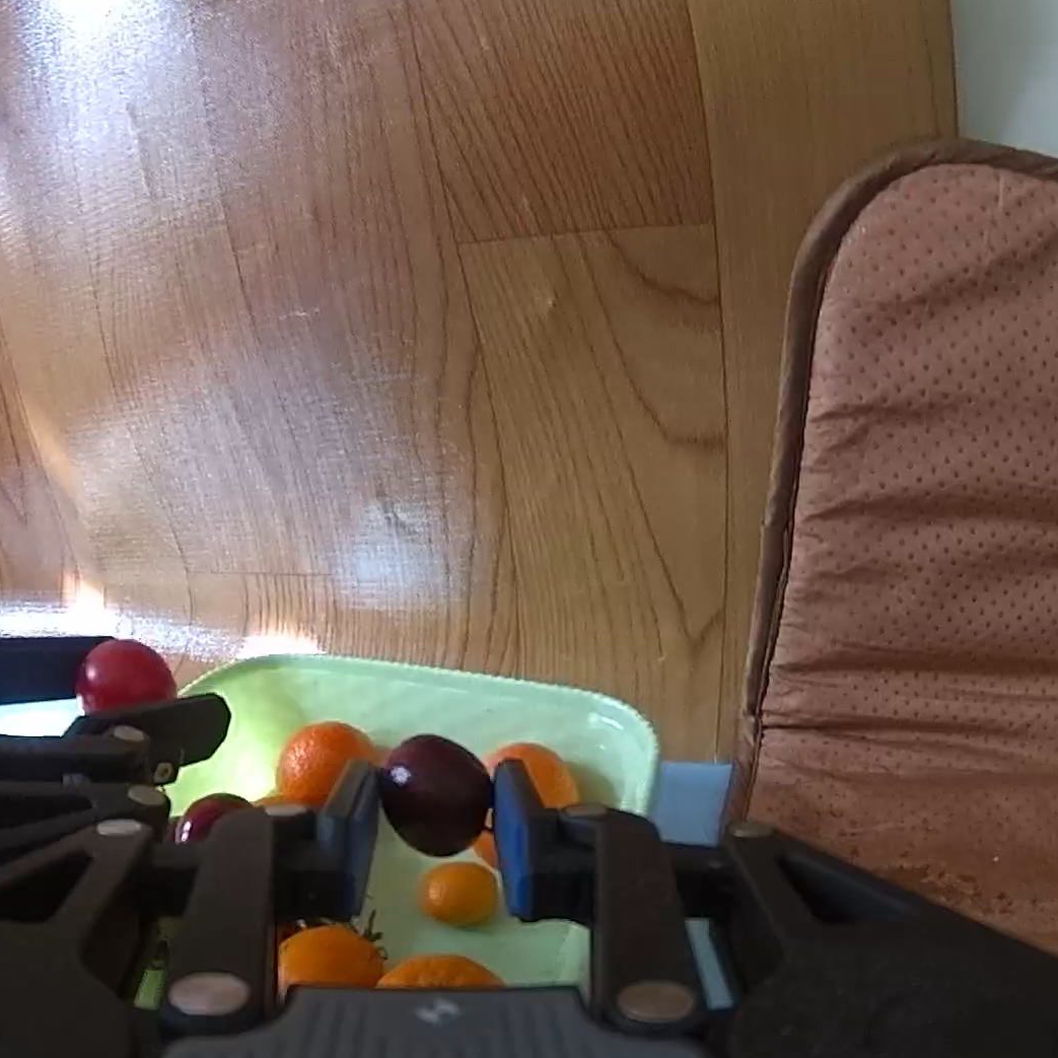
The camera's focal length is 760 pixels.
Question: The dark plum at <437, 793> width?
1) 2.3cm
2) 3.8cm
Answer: 1)

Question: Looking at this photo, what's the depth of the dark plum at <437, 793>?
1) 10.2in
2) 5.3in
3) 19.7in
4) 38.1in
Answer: 2)

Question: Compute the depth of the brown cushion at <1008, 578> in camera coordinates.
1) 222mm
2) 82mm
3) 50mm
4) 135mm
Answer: 1)

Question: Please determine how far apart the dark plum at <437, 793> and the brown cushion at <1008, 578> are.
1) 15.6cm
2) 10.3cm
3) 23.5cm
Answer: 3)

